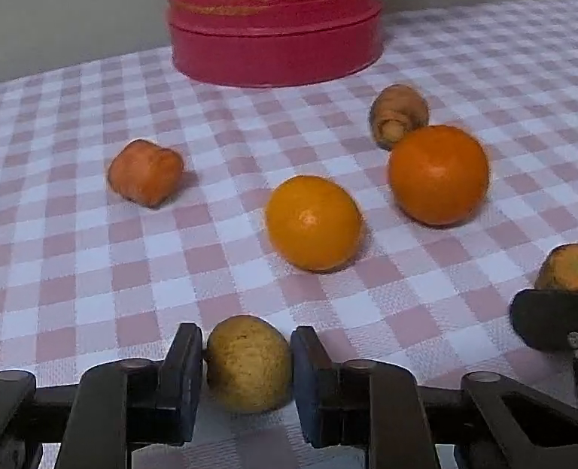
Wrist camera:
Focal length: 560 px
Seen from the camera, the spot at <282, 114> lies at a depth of three hundred fifteen millimetres.
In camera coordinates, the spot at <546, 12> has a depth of four hundred sixty-three millimetres.
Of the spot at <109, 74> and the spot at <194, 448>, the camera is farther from the spot at <109, 74>.
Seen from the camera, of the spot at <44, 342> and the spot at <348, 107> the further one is the spot at <348, 107>.
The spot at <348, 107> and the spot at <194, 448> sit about two hundred twenty-two millimetres from each other.
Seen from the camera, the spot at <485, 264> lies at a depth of two hundred seven millimetres.
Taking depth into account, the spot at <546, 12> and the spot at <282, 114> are three hundred twenty-two millimetres apart.
